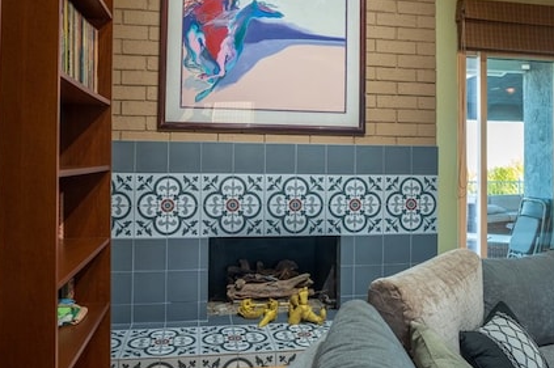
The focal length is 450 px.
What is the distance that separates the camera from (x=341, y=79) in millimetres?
2846

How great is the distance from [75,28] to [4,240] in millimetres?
862

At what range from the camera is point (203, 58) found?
8.82ft

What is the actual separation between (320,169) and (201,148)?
756mm

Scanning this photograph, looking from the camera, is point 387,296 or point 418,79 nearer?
point 387,296

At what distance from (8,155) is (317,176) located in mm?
1899

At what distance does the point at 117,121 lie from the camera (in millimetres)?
2658

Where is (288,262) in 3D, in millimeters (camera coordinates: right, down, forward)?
(80, 528, 3105)

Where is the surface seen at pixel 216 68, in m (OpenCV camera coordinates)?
(-0.37, -0.70, 2.70)

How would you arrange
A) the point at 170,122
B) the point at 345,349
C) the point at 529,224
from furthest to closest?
the point at 529,224
the point at 170,122
the point at 345,349

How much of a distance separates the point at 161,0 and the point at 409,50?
162cm

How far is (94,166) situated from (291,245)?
1.65 meters

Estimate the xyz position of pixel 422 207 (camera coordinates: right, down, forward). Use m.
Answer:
(0.96, 0.15, 2.99)

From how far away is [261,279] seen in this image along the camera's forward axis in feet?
9.78

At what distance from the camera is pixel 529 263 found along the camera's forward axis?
80.3 inches

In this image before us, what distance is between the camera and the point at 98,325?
1974mm

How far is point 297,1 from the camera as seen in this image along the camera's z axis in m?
2.77

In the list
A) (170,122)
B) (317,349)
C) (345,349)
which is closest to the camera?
(345,349)

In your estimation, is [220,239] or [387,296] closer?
[387,296]

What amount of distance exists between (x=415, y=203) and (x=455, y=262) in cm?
126

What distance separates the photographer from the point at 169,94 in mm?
2675

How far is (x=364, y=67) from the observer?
2868mm

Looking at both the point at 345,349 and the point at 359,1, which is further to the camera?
the point at 359,1
